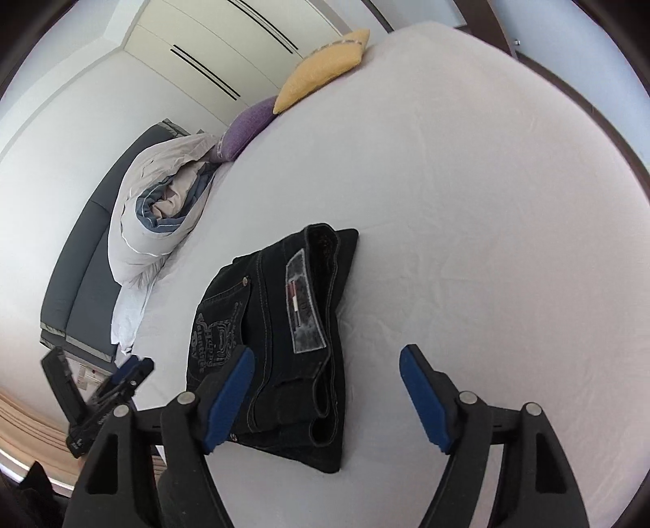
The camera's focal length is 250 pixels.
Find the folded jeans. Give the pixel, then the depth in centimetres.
(280, 325), 20.7 centimeters

